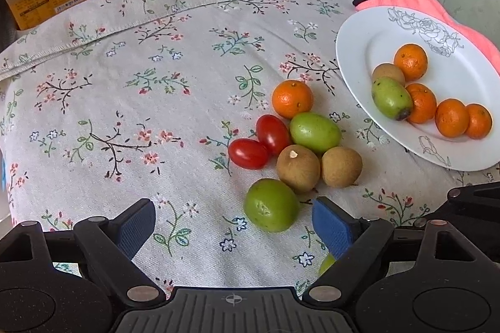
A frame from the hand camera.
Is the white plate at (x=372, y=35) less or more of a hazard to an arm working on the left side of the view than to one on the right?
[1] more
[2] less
2
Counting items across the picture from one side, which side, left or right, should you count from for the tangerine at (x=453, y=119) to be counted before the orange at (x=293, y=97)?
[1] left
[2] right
2
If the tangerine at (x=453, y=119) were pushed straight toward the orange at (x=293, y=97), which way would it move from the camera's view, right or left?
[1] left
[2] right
1
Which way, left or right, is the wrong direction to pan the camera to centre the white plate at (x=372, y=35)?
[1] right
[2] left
2
